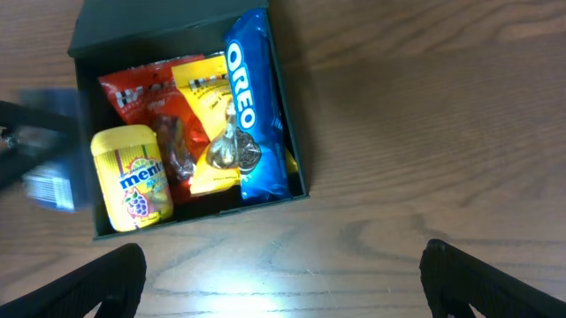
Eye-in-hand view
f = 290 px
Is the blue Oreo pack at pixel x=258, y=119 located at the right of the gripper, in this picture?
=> No
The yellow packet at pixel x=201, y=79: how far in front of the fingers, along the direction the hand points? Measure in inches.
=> 9.3 in
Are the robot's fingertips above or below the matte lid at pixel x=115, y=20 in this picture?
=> Below
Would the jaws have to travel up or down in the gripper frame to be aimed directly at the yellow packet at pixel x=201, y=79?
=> Up
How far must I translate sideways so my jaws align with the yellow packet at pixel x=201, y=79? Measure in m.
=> Left by 0.085 m
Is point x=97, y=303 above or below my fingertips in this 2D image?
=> Below
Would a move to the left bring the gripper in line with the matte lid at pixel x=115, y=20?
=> Yes
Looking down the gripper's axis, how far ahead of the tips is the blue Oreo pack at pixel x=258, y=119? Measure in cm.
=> 16.6 cm
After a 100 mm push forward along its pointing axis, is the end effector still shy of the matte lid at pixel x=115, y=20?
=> Yes
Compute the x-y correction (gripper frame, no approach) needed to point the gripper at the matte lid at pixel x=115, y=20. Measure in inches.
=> Left by 6.5 in, up by 3.1 in
